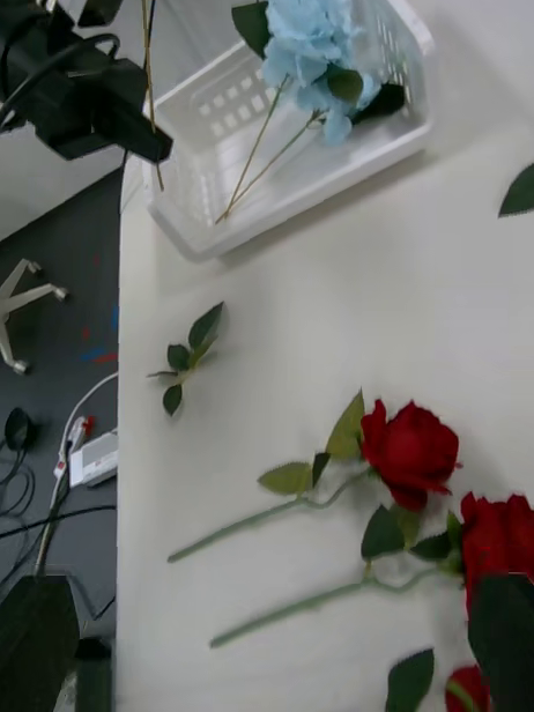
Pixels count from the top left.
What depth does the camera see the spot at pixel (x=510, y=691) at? about 0.081 metres
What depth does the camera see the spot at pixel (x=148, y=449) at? about 0.560 metres
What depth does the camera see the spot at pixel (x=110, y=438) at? about 1.563 metres
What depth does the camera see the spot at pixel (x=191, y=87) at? about 0.680 metres
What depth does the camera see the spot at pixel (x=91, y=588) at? about 1.411 metres
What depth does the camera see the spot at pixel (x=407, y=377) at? about 0.444 metres
